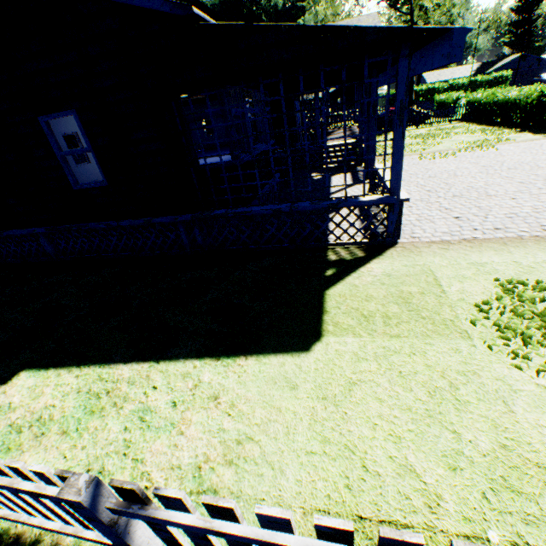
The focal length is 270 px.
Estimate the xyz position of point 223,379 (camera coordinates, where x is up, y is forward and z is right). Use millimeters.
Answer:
(-1388, 3568, -641)

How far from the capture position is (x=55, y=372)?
4.14 meters

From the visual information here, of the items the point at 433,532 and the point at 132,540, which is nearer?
the point at 132,540

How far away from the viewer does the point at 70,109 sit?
5828 millimetres

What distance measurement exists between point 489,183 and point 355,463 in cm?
960

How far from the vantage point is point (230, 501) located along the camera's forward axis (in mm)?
1320

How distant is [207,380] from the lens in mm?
3596

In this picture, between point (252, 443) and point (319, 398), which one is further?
point (319, 398)

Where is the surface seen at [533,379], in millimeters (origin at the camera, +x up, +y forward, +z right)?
(-1142, 2936, 2803)

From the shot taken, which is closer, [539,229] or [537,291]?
[537,291]

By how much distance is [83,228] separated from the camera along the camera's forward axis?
7.29m

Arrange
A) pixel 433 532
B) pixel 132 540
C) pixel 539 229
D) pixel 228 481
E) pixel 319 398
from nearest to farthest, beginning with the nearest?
1. pixel 132 540
2. pixel 433 532
3. pixel 228 481
4. pixel 319 398
5. pixel 539 229

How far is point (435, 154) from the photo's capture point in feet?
43.3

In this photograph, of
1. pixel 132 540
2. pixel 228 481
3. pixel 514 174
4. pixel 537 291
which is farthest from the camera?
pixel 514 174

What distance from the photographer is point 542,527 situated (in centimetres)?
199

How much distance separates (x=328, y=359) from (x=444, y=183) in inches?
338

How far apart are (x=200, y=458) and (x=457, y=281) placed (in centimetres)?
458

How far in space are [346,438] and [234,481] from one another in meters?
1.15

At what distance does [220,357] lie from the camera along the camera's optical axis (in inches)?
154

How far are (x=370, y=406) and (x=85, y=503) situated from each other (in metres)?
2.56

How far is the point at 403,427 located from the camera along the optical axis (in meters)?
2.73

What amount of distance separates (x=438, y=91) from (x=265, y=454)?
225 ft

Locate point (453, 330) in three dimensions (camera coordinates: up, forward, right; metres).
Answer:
(-0.78, 3.70, 2.44)
